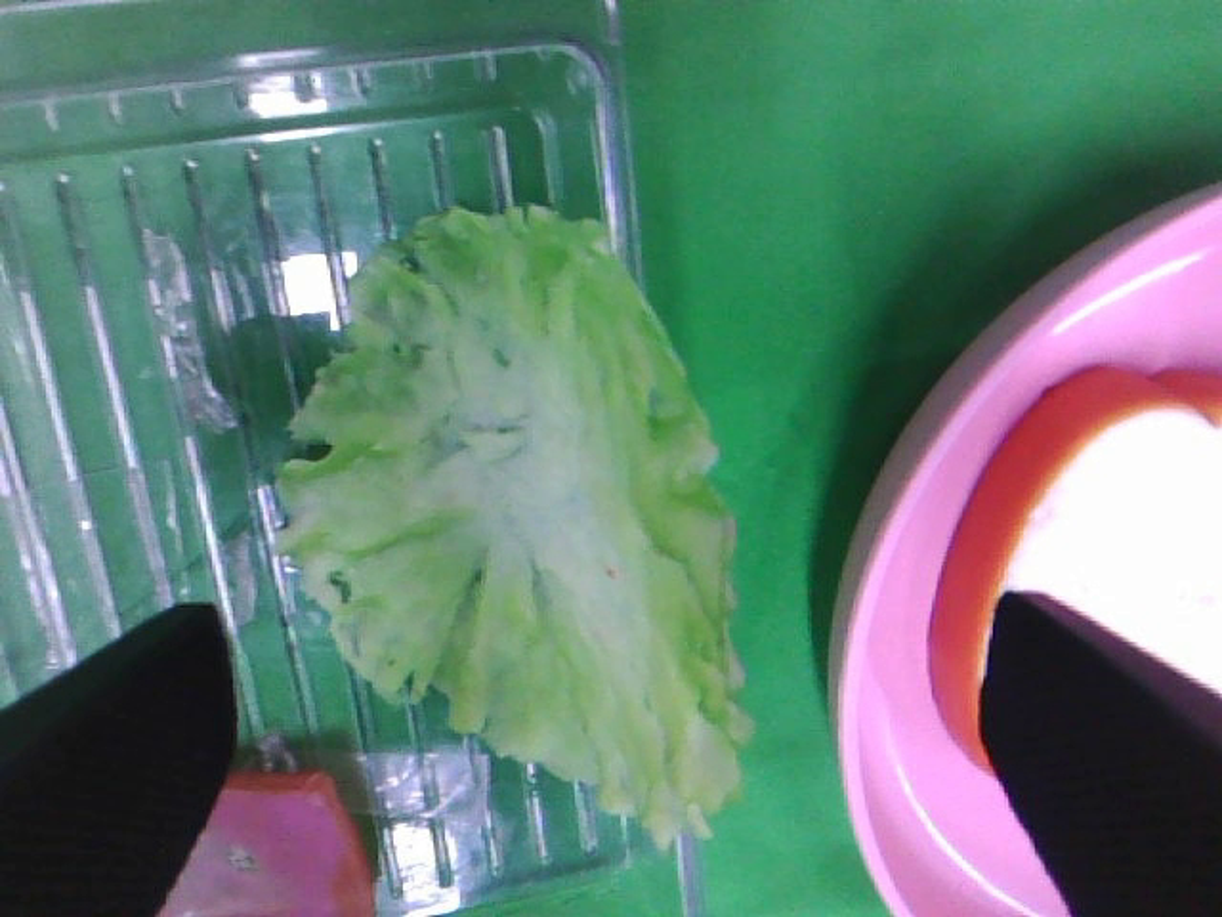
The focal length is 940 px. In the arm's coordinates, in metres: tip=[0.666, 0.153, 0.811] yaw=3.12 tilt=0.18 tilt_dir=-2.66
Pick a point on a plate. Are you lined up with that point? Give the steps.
Plate: pixel (1135, 304)
Spot straight below the gripper: (557, 517)
Offset right in the picture: about 0.121 m
Offset up in the picture: about 0.035 m
Picture right, in the arm's axes = (cos(yaw), sin(yaw)) = (cos(3.12), sin(3.12)) = (-1.000, 0.022)
Picture up, in the arm's axes = (-sin(yaw), cos(yaw)) = (-0.022, -1.000)
Move = offset right * picture right + offset up * picture up = 0.121 * (-1.000, 0.022) + 0.035 * (-0.022, -1.000) = (-0.122, -0.032) m
Goal = tip + move = (0.666, 0.153) + (-0.122, -0.032) = (0.544, 0.121) m
Distance to move = sqrt((-0.122)^2 + (-0.032)^2) = 0.126 m
Lined up (within 0.02 m)? 0.126 >= 0.02, so no
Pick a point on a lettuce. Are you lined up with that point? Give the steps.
Lettuce: pixel (510, 530)
Spot straight below the gripper: (557, 517)
Offset right in the picture: about -0.008 m
Offset up in the picture: about -0.007 m
Picture right, in the arm's axes = (cos(yaw), sin(yaw)) = (cos(3.12), sin(3.12)) = (-1.000, 0.022)
Picture up, in the arm's axes = (-sin(yaw), cos(yaw)) = (-0.022, -1.000)
Move = offset right * picture right + offset up * picture up = -0.008 * (-1.000, 0.022) + (-0.007) * (-0.022, -1.000) = (0.008, 0.007) m
Goal = tip + move = (0.666, 0.153) + (0.008, 0.007) = (0.674, 0.160) m
Distance to move = sqrt(0.008^2 + 0.007^2) = 0.011 m
Lined up (within 0.02 m)? 0.011 < 0.02, so yes
